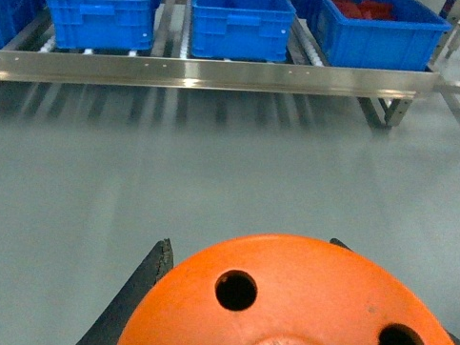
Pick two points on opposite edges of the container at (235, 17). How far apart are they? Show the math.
Real size ≈ 31.7 cm
Opposite edges: (193, 15), (292, 20)
Apparent size = sqrt((292 - 193)^2 + (20 - 15)^2) = 99 px
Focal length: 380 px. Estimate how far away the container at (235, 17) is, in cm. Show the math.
Depth = focal length * real size / apparent size = 380 * 31.7 / 99 = 121.7 cm
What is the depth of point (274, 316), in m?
0.072
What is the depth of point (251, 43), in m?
1.259
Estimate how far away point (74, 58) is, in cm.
121.0
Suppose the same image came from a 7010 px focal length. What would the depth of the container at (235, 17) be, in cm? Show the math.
Depth = focal length * real size / apparent size = 7010 * 31.7 / 99 = 2244.6 cm
